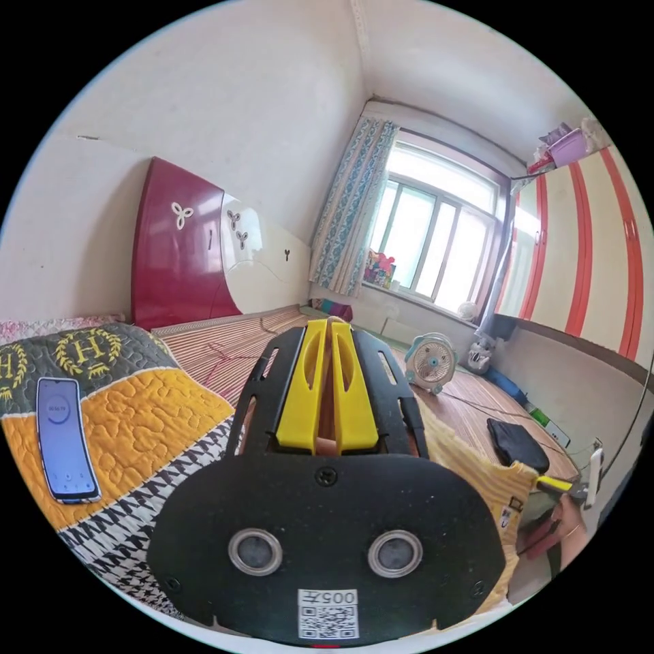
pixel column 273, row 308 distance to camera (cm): 155
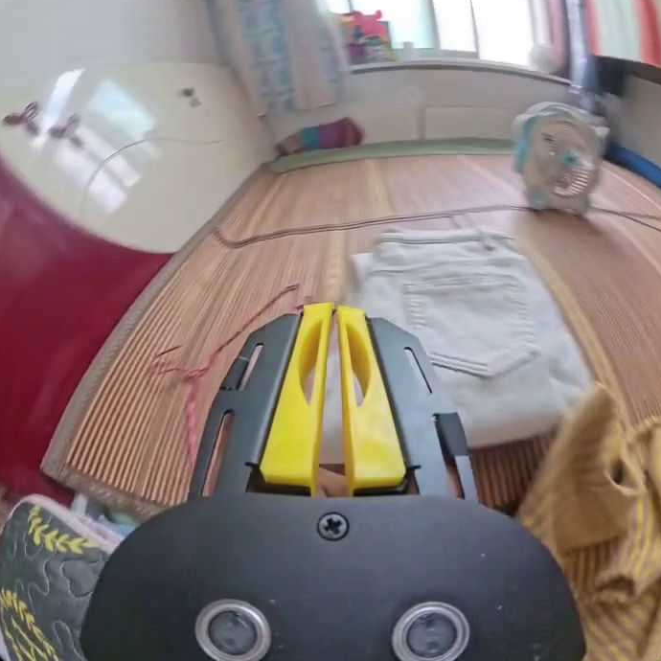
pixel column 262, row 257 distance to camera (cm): 78
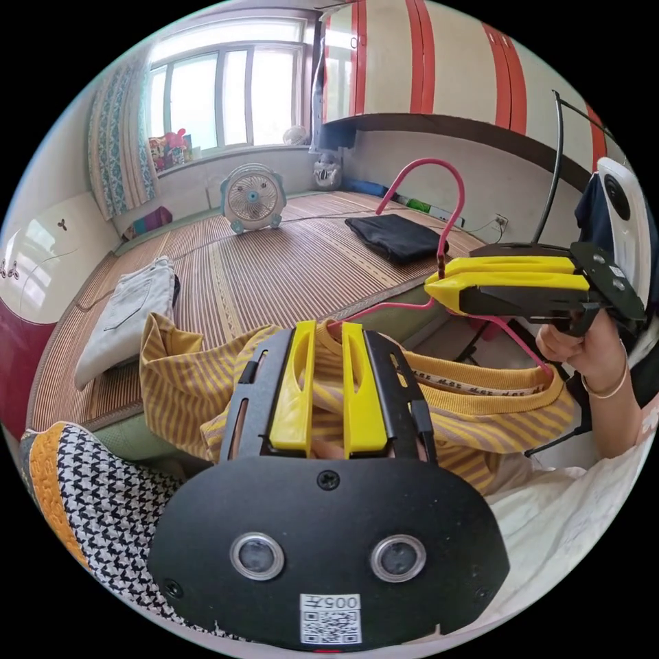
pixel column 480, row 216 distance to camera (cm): 116
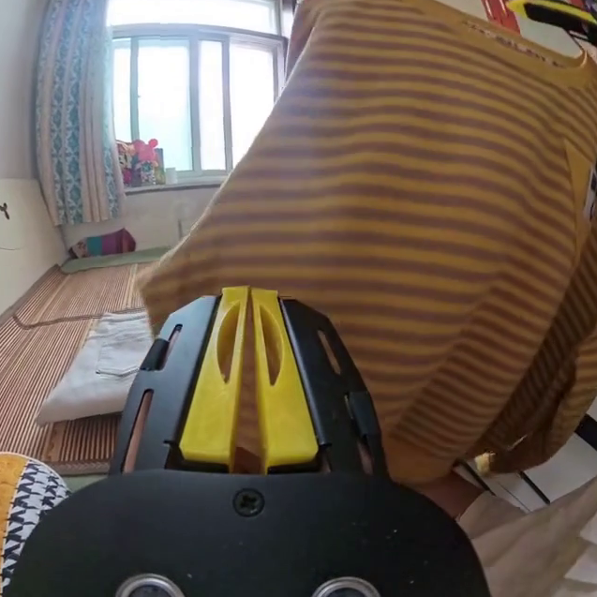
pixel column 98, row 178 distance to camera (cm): 156
